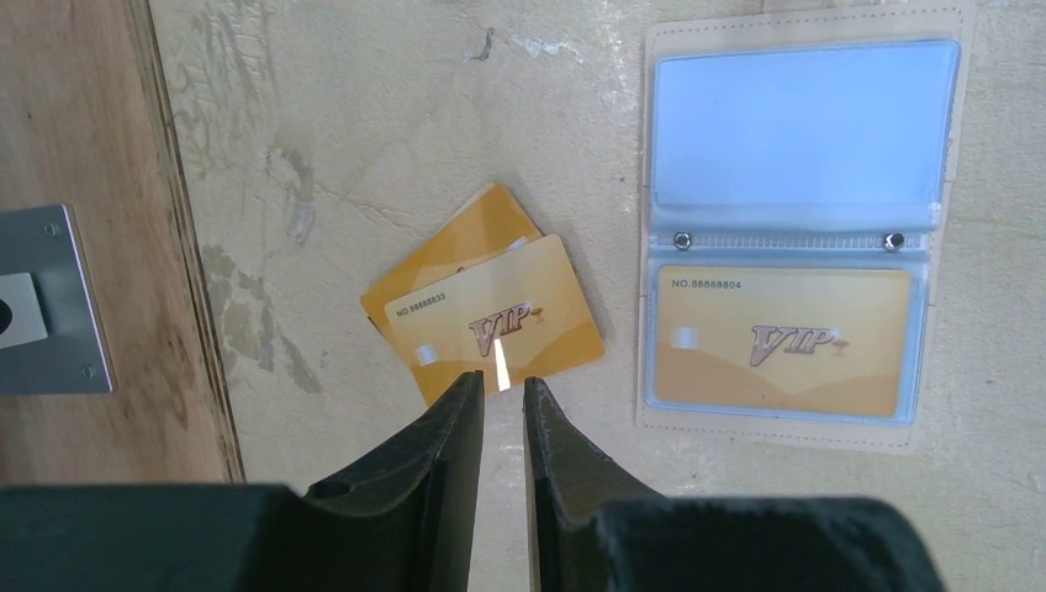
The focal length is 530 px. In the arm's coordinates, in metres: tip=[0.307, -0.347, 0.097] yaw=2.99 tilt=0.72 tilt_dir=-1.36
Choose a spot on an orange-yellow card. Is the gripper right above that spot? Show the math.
Orange-yellow card: at (498, 321)
Going straight down, the gripper lands at: (562, 331)
Offset right in the picture ≈ -0.027 m
Offset up in the picture ≈ 0.002 m
Picture right, in the arm's axes = (cos(yaw), sin(yaw)) = (cos(2.99), sin(2.99)) = (-0.989, 0.151)
Picture up, in the arm's axes = (-sin(yaw), cos(yaw)) = (-0.151, -0.989)
Move = offset right * picture right + offset up * picture up = -0.027 * (-0.989, 0.151) + 0.002 * (-0.151, -0.989) = (0.026, -0.006) m
Target = tip + move = (0.307, -0.347) + (0.026, -0.006) = (0.333, -0.353) m
Distance to move = sqrt(0.026^2 + (-0.006)^2) = 0.027 m
Lined up (within 0.02 m)? 0.027 >= 0.02, so no
